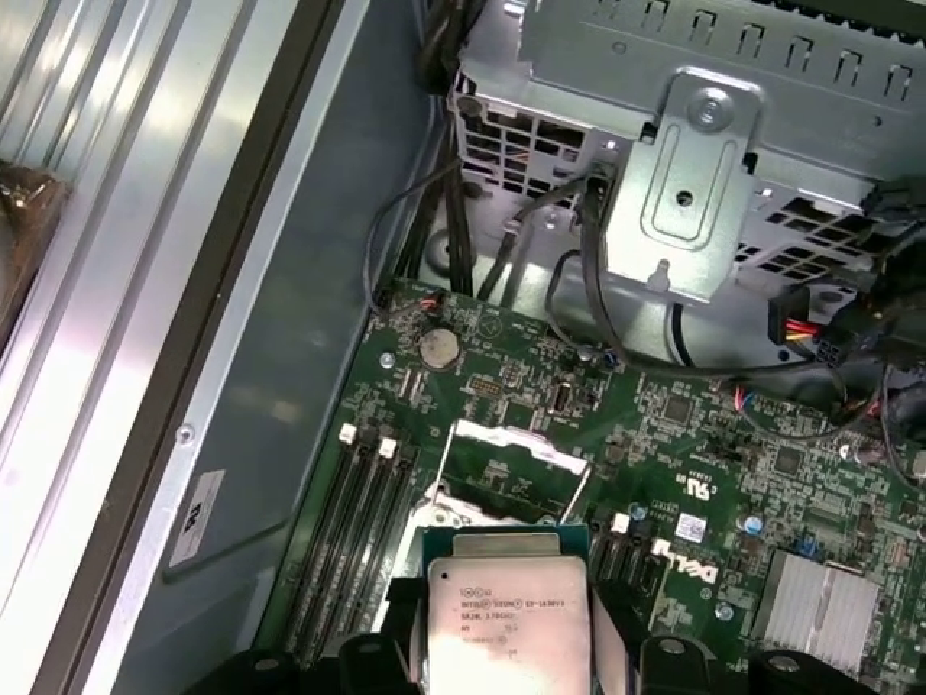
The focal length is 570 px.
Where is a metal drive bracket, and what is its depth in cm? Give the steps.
Pixel: (686, 187)
Edge pixels: (655, 290), (717, 83)
Span in pixels = √((717 − 655)² + (290 − 83)²) = 216 px
Physical span ≈ 8.5 cm
Depth = focal length × physical span ÷ span in pixels = 570 × 8.5 ÷ 216 = 22.4 cm
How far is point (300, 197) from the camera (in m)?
0.15
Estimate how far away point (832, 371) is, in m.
0.28
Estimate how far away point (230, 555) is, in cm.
22.0
